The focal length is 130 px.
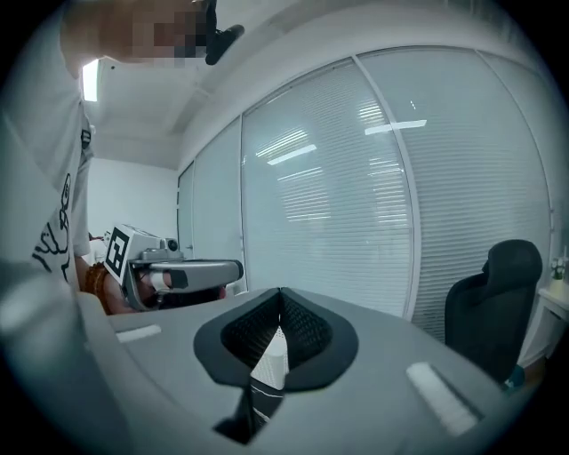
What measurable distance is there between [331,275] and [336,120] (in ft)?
2.900

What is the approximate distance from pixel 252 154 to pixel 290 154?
0.376m

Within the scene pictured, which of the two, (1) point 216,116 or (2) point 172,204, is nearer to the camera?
(1) point 216,116

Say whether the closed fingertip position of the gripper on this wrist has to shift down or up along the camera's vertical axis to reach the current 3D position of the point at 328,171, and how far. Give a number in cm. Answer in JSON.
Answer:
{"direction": "up", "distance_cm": 34.8}

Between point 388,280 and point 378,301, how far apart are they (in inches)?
5.01

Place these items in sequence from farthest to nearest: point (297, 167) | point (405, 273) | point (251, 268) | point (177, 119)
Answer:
point (177, 119), point (251, 268), point (297, 167), point (405, 273)

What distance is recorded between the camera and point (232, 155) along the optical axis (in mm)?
1147

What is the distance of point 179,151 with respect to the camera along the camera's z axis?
7.153 ft

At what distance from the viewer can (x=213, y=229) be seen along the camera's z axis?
1336 mm

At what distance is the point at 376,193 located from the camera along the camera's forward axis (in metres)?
0.547

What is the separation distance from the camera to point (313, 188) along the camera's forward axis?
2.407ft

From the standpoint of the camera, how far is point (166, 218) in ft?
6.705

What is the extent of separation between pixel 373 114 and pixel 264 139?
29.85 inches

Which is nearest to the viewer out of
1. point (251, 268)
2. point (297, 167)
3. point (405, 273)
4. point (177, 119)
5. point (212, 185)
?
point (405, 273)

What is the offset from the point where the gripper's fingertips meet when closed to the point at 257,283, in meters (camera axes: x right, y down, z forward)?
(-0.201, 0.405, 0.888)

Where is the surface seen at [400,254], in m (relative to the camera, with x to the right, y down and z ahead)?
(0.527, 0.132, 0.490)

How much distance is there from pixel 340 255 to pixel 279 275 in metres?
0.429

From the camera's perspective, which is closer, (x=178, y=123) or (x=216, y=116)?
(x=216, y=116)

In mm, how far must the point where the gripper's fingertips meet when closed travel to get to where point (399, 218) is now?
655

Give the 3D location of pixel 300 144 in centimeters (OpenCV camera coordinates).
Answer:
(10.1, -51.0, 76.6)

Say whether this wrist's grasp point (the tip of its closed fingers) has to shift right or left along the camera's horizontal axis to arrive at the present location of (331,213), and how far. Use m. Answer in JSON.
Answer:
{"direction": "right", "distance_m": 0.256}

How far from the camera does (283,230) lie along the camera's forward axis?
858 mm

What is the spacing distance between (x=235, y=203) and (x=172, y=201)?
79.37 inches

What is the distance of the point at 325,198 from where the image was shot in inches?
27.46

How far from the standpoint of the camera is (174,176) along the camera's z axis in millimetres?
2154

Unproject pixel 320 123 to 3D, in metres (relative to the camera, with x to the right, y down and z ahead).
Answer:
(0.220, -0.617, 0.680)

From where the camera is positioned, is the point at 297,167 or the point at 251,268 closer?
the point at 297,167
